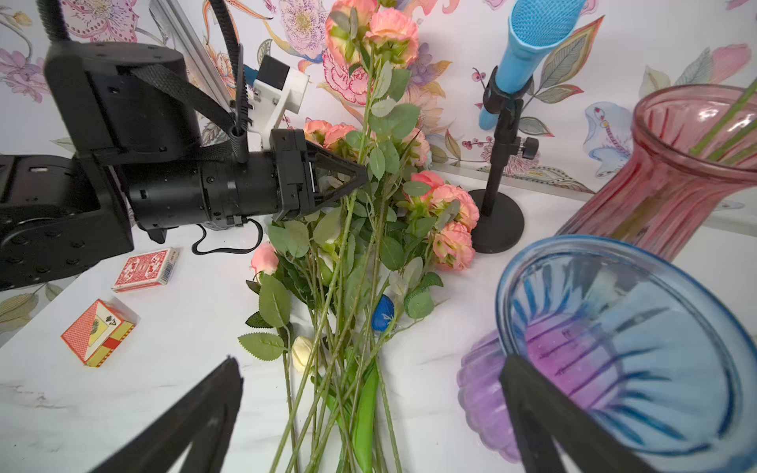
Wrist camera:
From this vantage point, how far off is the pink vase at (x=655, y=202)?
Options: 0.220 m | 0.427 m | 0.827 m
0.220 m

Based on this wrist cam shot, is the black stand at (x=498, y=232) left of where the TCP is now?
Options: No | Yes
No

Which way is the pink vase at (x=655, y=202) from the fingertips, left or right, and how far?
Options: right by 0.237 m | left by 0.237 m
right by 0.237 m

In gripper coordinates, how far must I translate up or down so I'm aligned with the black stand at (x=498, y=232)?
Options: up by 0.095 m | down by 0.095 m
down by 0.095 m

